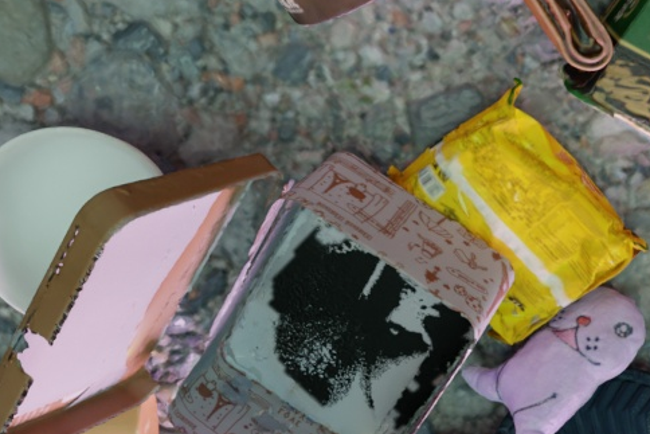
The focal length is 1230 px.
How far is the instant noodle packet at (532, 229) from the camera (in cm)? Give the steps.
Edges: (457, 126), (578, 300)
True span ≈ 12.2 cm
Apparent span = √((578 − 457)² + (300 − 126)²) = 212 px
Depth = focal length × true span ÷ apparent span = 1230 × 12.2 ÷ 212 = 70.8 cm
